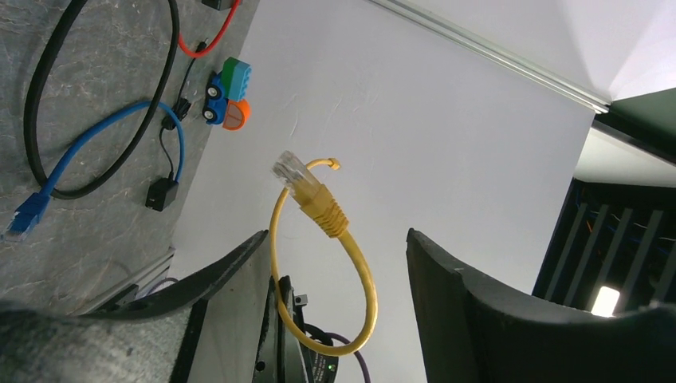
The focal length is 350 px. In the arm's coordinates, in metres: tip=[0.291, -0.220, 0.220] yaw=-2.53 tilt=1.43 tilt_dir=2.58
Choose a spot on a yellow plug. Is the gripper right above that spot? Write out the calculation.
Yellow plug: at (307, 186)
Spot straight below the gripper: left of the image
Offset right in the image: about 0.013 m
Offset up in the image: about -0.010 m
Image right, in the arm's axes = (cos(yaw), sin(yaw)) = (cos(-2.53), sin(-2.53)) = (-0.819, -0.574)
Image up, in the arm's axes = (-sin(yaw), cos(yaw)) = (0.574, -0.819)
Move = offset right * image right + offset up * image up = 0.013 * (-0.819, -0.574) + (-0.010) * (0.574, -0.819) = (-0.016, 0.001) m
Target = tip + move = (0.291, -0.220) + (-0.016, 0.001) = (0.275, -0.219) m
Distance to move = sqrt((-0.016)^2 + 0.001^2) = 0.016 m
Lined up (within 0.02 m)? 0.016 < 0.02, so yes
